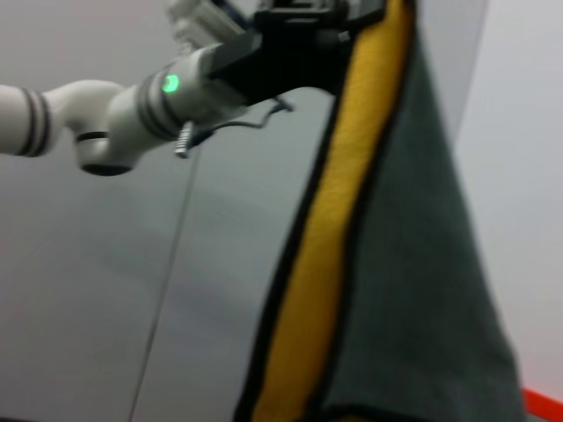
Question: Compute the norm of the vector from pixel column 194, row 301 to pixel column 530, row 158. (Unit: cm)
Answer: It's about 51.0 cm.

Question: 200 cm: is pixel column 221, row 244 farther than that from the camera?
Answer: nope

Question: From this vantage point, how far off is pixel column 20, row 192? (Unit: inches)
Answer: Depth: 26.2 in.

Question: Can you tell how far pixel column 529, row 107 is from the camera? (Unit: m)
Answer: That's 0.786 m.

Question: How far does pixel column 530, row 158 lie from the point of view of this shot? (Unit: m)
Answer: Roughly 0.754 m from the viewpoint.

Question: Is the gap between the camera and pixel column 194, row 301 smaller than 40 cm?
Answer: nope

